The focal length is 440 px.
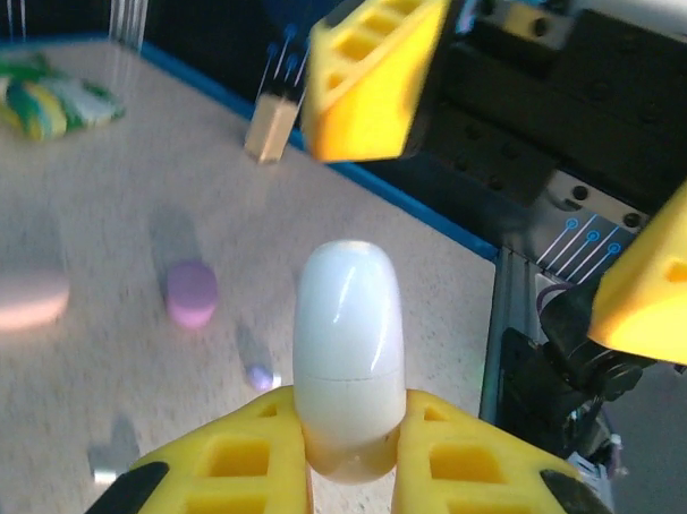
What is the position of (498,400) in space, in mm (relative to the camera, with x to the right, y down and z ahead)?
(155, 143, 437)

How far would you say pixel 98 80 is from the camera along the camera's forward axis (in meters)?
0.594

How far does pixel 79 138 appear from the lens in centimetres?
48.7

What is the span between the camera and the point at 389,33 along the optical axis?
0.129 metres

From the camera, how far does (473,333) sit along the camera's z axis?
507 millimetres

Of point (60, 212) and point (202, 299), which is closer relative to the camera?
point (202, 299)

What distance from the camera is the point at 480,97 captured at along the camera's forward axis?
0.162 metres

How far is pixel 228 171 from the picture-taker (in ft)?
1.824

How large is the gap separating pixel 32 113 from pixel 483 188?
0.581 m

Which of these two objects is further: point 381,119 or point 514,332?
point 514,332

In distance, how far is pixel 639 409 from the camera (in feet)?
1.741

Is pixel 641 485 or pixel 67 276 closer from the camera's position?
pixel 67 276

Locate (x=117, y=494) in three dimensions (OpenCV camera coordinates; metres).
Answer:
(-0.029, 0.031, 0.056)

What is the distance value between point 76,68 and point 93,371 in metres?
0.486

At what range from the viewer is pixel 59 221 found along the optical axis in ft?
1.278

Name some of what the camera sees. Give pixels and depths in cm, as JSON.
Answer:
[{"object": "glossy white oval case", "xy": [349, 327], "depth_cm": 7.2}]

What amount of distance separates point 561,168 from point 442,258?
0.447m

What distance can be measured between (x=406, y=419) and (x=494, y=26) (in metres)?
0.140
